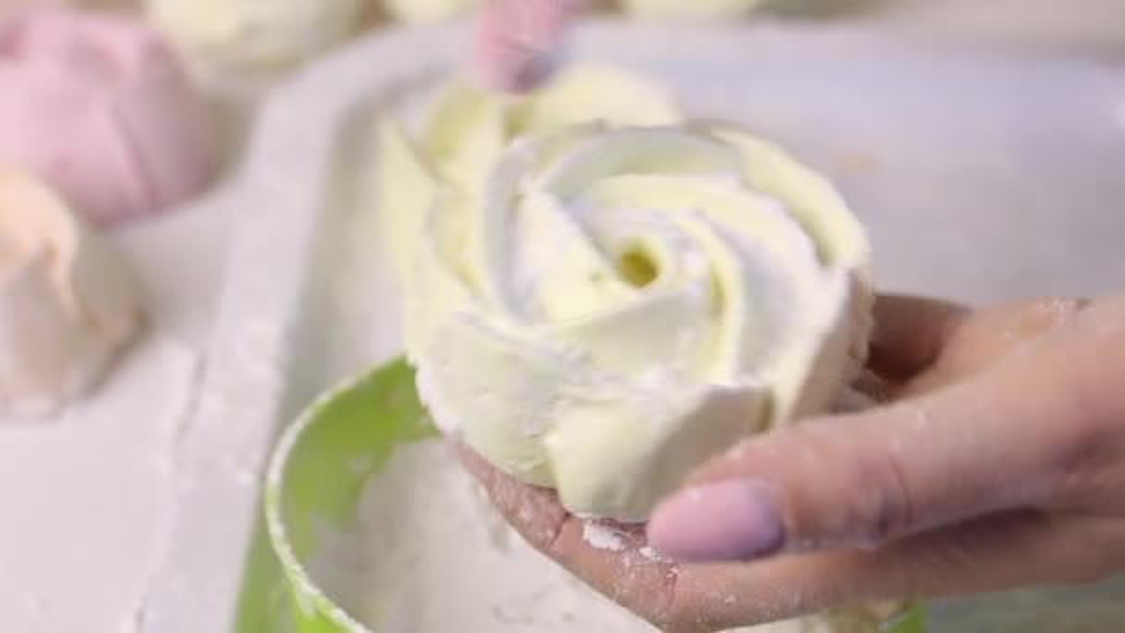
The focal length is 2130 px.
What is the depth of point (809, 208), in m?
0.30
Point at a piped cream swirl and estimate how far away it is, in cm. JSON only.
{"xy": [630, 304], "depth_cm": 27.4}
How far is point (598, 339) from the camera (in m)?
0.28
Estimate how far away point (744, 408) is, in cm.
26.9
